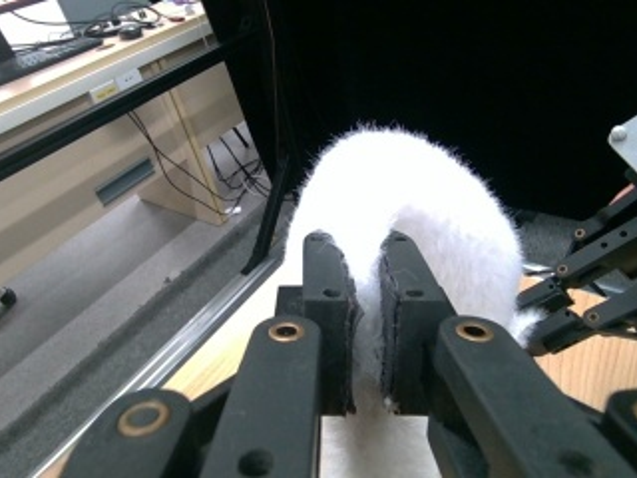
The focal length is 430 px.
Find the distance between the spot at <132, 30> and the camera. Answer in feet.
4.4

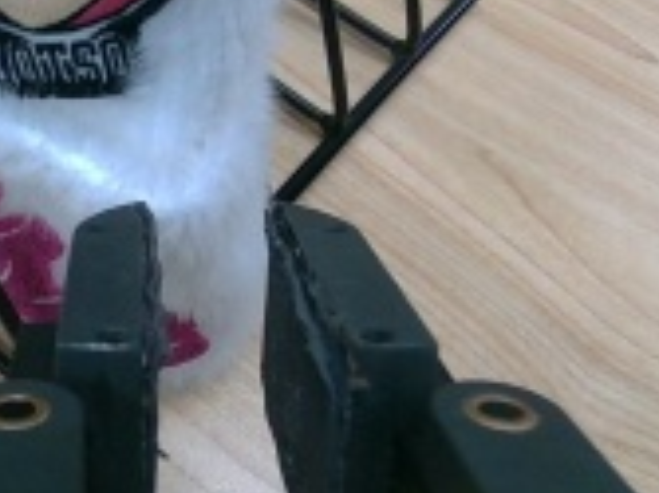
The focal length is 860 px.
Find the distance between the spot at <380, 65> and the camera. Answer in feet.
0.7

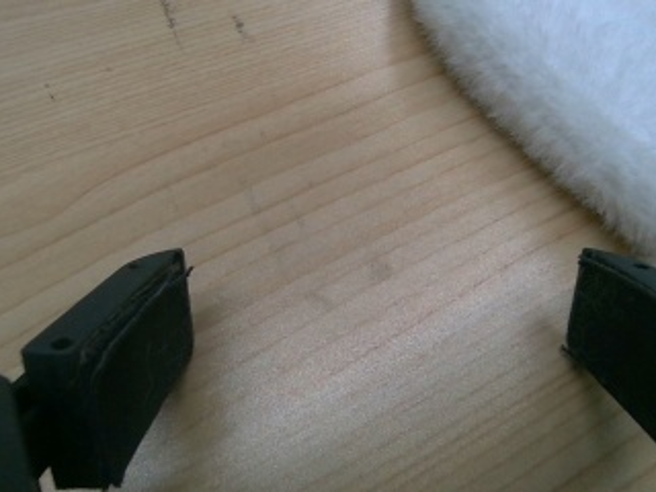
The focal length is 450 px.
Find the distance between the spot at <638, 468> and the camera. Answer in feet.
0.4

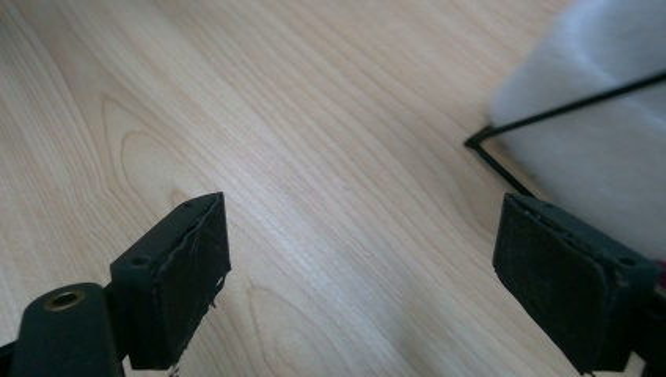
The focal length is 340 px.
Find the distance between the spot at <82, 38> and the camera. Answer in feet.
0.6

